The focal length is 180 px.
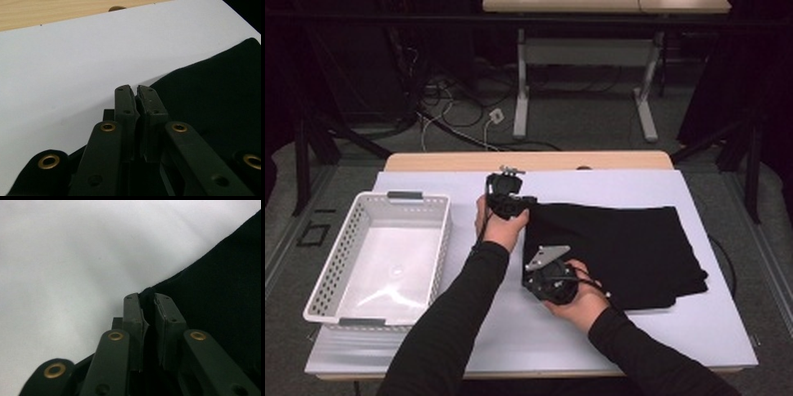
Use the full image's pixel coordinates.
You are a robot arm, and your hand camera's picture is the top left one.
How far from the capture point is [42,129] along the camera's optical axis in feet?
0.559

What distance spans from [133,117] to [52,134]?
0.119 meters

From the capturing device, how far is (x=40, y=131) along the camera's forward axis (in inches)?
6.66

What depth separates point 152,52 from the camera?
0.264 meters

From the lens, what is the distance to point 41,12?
274 millimetres

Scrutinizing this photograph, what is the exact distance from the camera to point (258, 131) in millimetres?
224

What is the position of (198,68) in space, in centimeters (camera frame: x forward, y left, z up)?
(25.9, -9.7, 4.2)

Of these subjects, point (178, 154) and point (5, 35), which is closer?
point (178, 154)

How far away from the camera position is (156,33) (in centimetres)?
28.7

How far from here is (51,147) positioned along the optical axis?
16.5 centimetres

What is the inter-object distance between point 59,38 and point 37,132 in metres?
0.132

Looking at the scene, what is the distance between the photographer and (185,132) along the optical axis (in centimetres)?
7.3

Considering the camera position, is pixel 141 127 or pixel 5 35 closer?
pixel 141 127

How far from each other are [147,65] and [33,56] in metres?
0.146

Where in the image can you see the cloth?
(233,101)

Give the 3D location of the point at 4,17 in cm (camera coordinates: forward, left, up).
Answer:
(25.0, 18.6, 11.9)

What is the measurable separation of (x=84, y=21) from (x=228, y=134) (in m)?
0.247

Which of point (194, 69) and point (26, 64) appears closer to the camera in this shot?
point (26, 64)
